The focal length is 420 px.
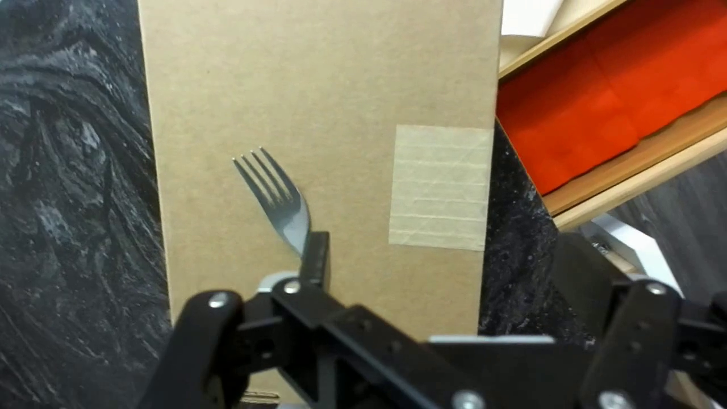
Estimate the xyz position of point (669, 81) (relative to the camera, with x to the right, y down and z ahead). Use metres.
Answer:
(0.313, -0.128, 0.431)

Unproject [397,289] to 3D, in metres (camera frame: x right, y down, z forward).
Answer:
(0.020, 0.055, 0.273)

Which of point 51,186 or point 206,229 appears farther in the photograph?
point 51,186

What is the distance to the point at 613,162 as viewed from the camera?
0.46m

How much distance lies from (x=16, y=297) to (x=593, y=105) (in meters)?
0.61

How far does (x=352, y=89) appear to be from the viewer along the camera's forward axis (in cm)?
24.5

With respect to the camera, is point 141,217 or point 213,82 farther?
point 141,217

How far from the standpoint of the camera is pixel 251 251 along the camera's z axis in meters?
0.28

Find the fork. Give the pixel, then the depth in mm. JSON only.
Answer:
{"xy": [290, 218], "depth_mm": 264}

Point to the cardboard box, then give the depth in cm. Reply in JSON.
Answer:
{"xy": [341, 86], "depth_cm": 24.5}

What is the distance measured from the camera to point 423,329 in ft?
0.91

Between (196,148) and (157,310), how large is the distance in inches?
7.91

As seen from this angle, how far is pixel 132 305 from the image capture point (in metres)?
0.39

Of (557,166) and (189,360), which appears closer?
(189,360)

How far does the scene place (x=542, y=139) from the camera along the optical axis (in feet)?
1.49

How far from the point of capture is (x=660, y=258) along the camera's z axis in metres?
0.39

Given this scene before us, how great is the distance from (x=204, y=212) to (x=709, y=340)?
0.839 feet

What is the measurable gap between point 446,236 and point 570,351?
16.7cm

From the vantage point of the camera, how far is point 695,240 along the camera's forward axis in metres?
1.21
